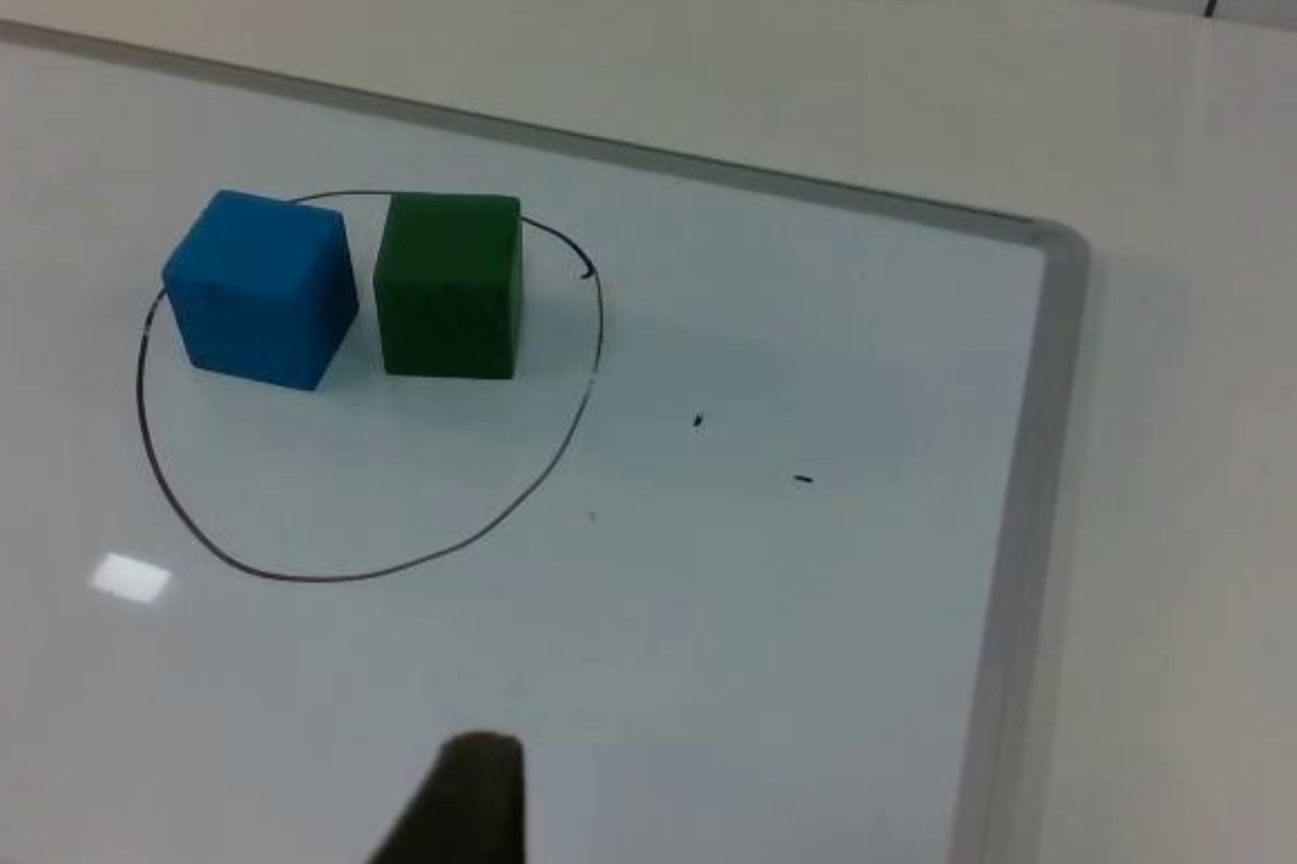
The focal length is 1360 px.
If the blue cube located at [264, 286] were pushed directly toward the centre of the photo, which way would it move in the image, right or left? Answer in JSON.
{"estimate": "right"}
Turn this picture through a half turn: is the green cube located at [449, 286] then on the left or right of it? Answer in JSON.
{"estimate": "right"}
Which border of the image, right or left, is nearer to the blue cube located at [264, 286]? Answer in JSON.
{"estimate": "left"}
